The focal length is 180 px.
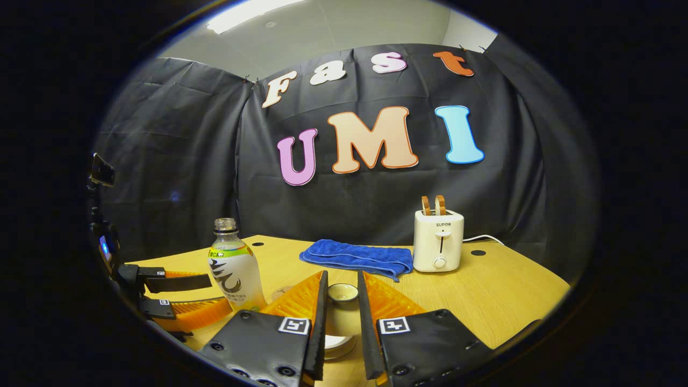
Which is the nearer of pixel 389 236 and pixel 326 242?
pixel 326 242

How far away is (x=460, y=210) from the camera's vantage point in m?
0.556

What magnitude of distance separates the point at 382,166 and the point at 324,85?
2.385 feet

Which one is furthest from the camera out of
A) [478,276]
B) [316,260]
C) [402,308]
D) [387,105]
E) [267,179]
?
[267,179]

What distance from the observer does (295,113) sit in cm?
90.3

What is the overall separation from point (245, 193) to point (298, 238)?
49.7cm

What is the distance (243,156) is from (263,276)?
95.9 centimetres

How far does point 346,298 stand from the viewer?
0.115 metres

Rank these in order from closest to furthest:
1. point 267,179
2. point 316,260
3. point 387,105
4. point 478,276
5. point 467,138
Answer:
point 478,276
point 316,260
point 467,138
point 387,105
point 267,179

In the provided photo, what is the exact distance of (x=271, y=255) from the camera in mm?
554

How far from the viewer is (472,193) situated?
53.3 centimetres

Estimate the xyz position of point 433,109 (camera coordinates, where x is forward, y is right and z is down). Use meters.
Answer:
(0.626, 0.409, -0.469)

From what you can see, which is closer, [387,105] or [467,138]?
[467,138]

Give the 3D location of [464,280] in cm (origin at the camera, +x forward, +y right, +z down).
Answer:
(28.9, 27.8, 22.0)

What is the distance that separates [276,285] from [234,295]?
24.8cm

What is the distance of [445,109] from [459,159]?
11.34 inches

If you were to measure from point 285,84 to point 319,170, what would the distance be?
3.047ft

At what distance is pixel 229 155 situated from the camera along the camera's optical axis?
980mm

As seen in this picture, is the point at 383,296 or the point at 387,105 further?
the point at 387,105

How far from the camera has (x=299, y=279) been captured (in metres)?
0.387

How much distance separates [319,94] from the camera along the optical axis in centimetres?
86.2

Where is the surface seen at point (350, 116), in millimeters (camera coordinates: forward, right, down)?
(770, 23, -462)

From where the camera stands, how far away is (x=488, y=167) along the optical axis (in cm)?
49.5
